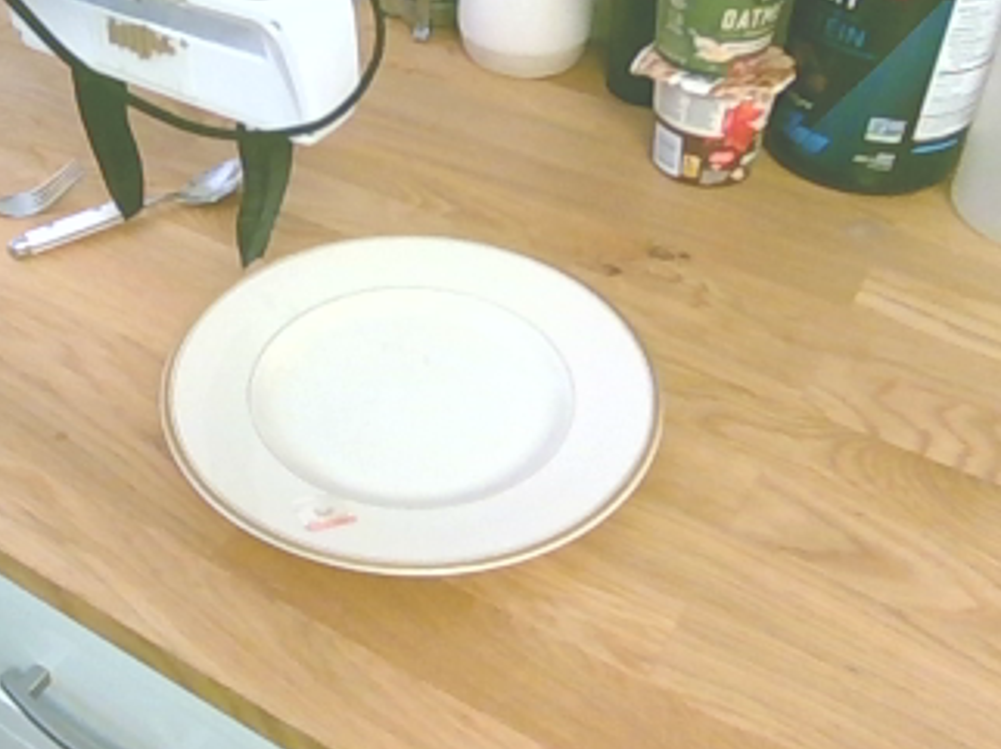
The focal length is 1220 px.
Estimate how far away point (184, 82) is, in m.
0.60
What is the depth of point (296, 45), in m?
0.54
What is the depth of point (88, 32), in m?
0.62
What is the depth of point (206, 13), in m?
0.57
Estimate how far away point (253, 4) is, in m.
0.53
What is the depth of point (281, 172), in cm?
63.1
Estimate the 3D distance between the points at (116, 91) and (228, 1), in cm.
13.0
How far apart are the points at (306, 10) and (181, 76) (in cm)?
8.9
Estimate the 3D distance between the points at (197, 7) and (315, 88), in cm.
7.2
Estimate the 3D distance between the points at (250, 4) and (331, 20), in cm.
3.7
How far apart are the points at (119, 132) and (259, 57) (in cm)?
13.3
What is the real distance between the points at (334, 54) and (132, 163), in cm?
17.3
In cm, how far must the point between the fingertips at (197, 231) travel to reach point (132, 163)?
5.2
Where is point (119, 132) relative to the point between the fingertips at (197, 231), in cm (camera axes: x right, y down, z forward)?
-3.9, -5.2, -2.3
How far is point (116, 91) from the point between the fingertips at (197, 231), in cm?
8.9
